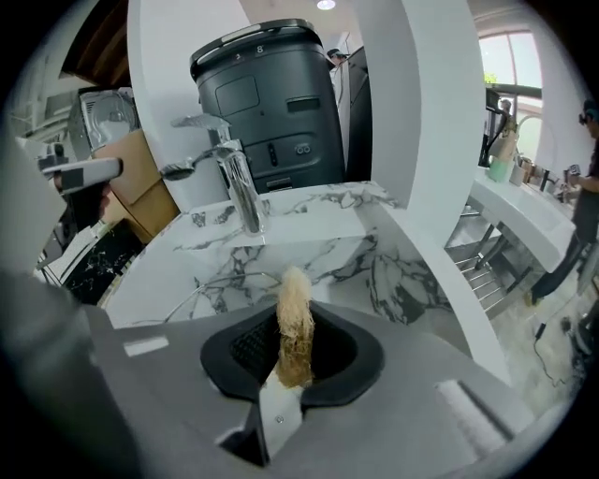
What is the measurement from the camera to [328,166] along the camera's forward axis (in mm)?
529

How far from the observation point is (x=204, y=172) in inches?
24.85

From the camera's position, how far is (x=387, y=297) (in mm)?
170

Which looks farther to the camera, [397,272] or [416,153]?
[416,153]

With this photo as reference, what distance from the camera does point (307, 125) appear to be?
430 mm

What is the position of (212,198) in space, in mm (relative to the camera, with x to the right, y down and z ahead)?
(-481, -200, 703)

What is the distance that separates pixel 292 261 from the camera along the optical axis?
0.234 m

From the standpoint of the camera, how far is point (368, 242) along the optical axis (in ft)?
0.664

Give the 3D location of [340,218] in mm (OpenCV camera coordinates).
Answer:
(69, -28, 233)

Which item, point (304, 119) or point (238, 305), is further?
point (304, 119)

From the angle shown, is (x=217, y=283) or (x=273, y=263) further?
(x=217, y=283)

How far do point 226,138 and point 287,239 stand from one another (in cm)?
16.4

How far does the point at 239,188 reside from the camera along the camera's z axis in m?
0.185

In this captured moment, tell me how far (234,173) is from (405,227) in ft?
0.713

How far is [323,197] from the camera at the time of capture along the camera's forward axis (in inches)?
9.64

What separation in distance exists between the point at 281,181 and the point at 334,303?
481 millimetres

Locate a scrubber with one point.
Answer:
[296,308]

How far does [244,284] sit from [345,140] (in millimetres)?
899
